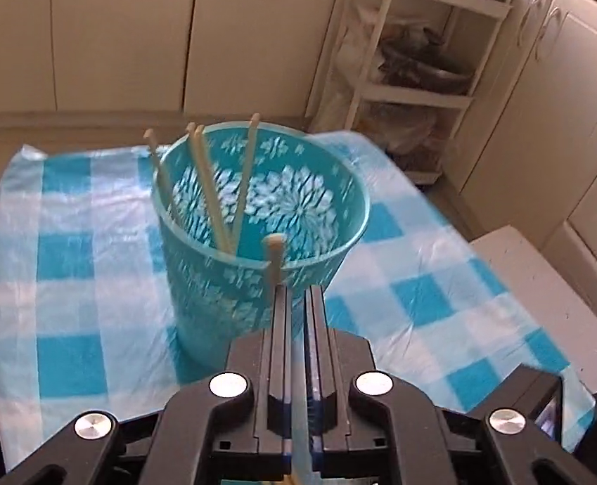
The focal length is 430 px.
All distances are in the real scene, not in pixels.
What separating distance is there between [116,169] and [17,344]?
0.751 ft

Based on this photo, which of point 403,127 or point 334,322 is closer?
point 334,322

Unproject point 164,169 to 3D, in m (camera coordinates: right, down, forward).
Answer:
(-0.080, -0.042, 0.248)

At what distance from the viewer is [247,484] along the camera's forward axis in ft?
0.895

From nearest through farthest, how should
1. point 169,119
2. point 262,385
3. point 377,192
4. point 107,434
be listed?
1. point 107,434
2. point 262,385
3. point 377,192
4. point 169,119

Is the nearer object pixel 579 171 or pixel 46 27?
pixel 579 171

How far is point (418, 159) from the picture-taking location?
3.948ft

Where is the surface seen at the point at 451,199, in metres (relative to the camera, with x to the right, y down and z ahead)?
(0.449, -0.118, 1.215)

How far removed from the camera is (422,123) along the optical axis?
45.18 inches

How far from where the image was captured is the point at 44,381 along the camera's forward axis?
280mm

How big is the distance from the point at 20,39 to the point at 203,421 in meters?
1.165

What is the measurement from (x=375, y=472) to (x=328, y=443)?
0.012 metres

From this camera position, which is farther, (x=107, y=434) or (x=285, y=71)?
(x=285, y=71)

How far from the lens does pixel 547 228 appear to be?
0.884m

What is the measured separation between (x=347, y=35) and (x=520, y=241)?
654mm

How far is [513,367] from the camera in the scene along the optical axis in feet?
1.243

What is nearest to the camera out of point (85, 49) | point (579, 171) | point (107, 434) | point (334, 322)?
point (107, 434)

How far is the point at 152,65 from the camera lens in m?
1.018

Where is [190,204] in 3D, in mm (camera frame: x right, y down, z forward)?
(-73, -25, 286)

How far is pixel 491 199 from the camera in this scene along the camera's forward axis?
106.6 cm

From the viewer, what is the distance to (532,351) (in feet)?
1.287

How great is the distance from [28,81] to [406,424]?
1.231 meters

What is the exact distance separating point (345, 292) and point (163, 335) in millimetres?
176
